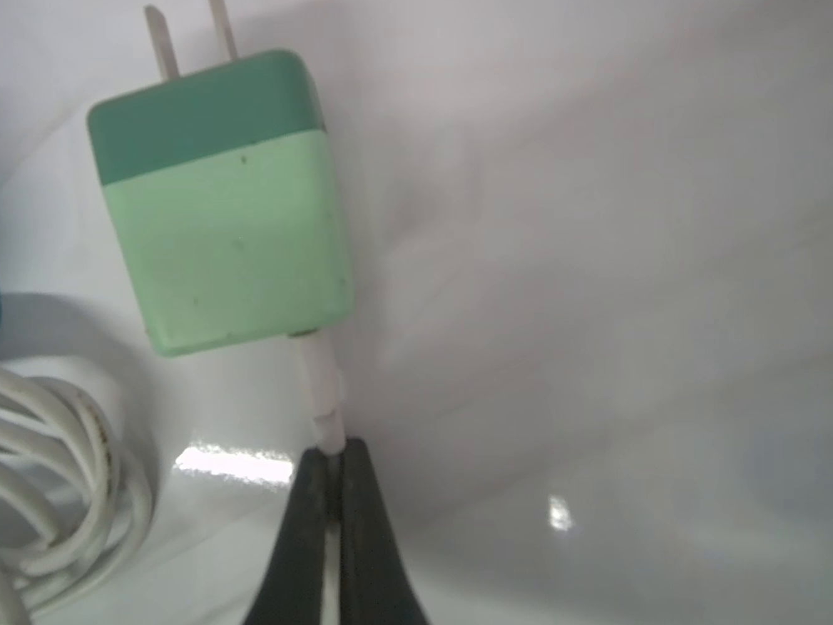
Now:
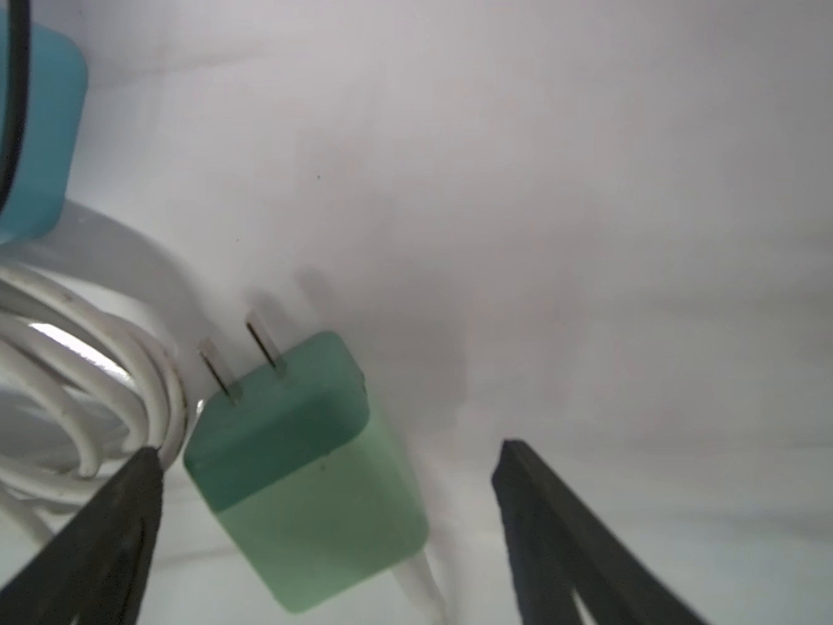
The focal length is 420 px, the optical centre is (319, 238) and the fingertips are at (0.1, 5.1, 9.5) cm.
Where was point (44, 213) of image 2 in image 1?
out of view
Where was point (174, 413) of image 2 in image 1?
[96, 449]
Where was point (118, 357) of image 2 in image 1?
[29, 408]
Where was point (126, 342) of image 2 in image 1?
[35, 392]
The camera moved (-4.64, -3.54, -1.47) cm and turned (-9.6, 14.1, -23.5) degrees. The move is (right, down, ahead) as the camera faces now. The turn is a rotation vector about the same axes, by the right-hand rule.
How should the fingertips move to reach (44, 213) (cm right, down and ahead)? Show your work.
Match in image 1: out of view, so can't triangulate
Estimated depth ≈ 9.7 cm
Right of the camera = (x − centre x) × depth / focal length = (44 − 319) × 9.7 / 420 = -6.4 cm
Down from the camera = (y − centre y) × depth / focal length = (213 − 238) × 9.7 / 420 = -0.6 cm
Offset = (right, down, depth) − fingertips = (-6.4, -0.6, 9.7) − (0.1, 5.1, 9.5) = (-6.5, -5.7, 0.2) cm
Would the fingertips close on that exact spot? no
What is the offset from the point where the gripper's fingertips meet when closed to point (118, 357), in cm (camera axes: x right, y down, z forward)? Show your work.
Match in image 1: (29, 408)
Lens distortion: small
With the camera's turn undone = (29, 408) rotated by (9.6, -14.1, 23.5) degrees = (-187, 186)
Disparity in x = -187 − 118 = -305 px
Pixels from centre = -187 − 319 = -506 px
Depth = (focal length × move right − pixels from centre × move ahead) / disparity = (420 × (-4.64) − (-506) × (-1.47)) / (-305) = (-1948.8 − 743.82) / (-305) = -2692.62 / (-305) = 8.8 cm
Right of the camera ≈ -4.2 cm
Down from the camera ≈ 2.3 cm
Offset = (right, down, depth) − fingertips = (-4.2, 2.3, 8.8) − (0.1, 5.1, 9.5) = (-4.3, -2.8, -0.7) cm
Would the fingertips close on that exact spot? no
